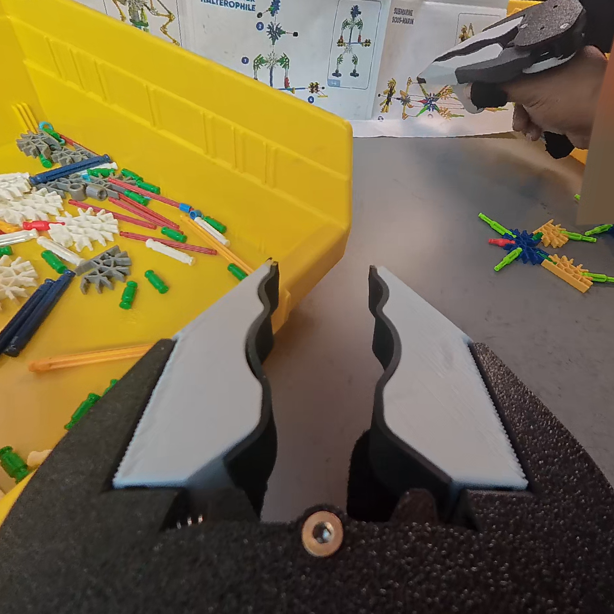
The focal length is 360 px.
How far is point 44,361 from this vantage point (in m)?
0.181

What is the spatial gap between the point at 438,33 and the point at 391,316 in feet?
1.431

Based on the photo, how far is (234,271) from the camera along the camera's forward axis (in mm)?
233

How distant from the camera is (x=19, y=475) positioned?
15.4 centimetres

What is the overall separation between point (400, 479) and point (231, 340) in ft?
0.173

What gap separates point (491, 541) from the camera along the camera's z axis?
0.050m

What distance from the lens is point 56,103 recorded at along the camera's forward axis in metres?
0.289

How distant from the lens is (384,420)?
0.240ft

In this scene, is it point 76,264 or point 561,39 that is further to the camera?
point 561,39

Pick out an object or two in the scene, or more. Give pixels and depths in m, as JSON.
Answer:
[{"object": "grey bench", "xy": [597, 411], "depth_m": 0.203}, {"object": "yellow bin", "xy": [189, 109], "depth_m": 0.222}]

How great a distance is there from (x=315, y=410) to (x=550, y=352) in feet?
0.532

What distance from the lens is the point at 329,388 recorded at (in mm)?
198

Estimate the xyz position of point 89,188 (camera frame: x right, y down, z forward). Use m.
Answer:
(-0.149, -0.082, 0.260)

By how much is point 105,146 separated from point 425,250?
10.28 inches

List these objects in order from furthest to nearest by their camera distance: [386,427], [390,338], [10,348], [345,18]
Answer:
[345,18] > [10,348] > [390,338] > [386,427]

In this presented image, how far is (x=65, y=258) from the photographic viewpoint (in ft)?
0.730

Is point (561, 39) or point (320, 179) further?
point (561, 39)

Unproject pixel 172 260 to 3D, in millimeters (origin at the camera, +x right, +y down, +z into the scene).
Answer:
(-85, -30, 239)
